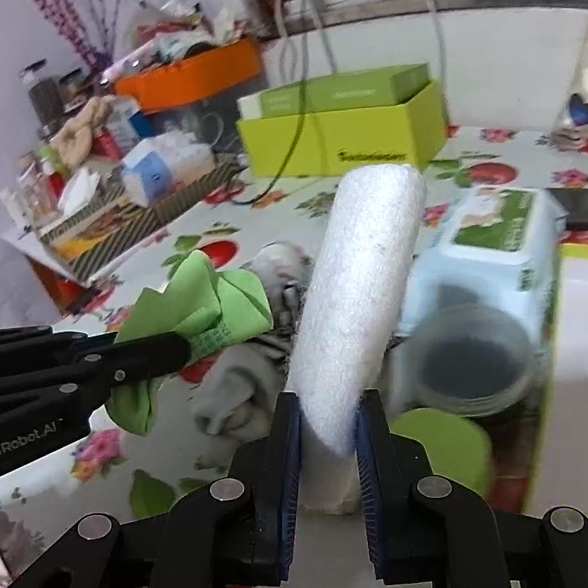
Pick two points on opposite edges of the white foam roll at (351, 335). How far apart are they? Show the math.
True span ≈ 2.5 cm
Edge pixels: (300, 323), (387, 344)
Span in pixels = √((387 - 300)² + (344 - 323)²) = 89 px
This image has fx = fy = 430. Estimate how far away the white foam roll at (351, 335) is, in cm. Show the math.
Depth = focal length × true span / span in pixels = 430 × 2.5 / 89 = 12.1 cm
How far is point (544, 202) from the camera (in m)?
0.29
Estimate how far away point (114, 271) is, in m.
0.53
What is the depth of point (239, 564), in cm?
6.5
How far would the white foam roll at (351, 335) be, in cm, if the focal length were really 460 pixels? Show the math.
Depth = focal length × true span / span in pixels = 460 × 2.5 / 89 = 12.9 cm
